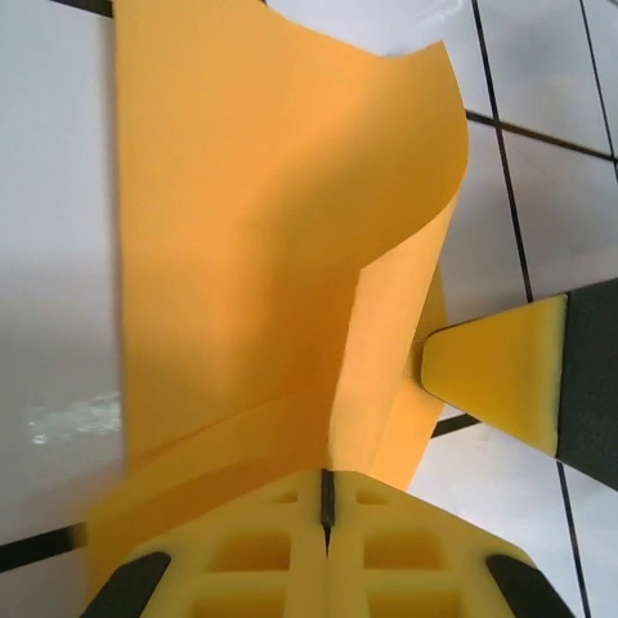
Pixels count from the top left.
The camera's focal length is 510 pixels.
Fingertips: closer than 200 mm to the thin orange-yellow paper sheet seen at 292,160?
Yep.
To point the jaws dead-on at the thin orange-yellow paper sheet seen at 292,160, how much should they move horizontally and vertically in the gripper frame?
Left by 9 mm, then up by 50 mm.
